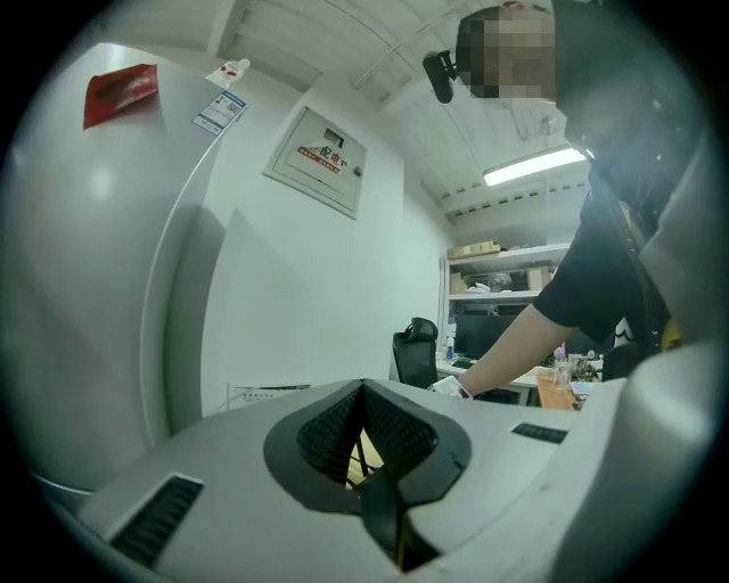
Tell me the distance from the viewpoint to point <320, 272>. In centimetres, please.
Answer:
68 centimeters
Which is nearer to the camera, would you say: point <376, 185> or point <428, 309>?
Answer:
point <376, 185>
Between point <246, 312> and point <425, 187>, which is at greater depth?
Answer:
point <425, 187>
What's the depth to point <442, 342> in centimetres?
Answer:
174 centimeters
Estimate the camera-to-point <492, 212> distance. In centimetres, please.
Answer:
204 centimeters
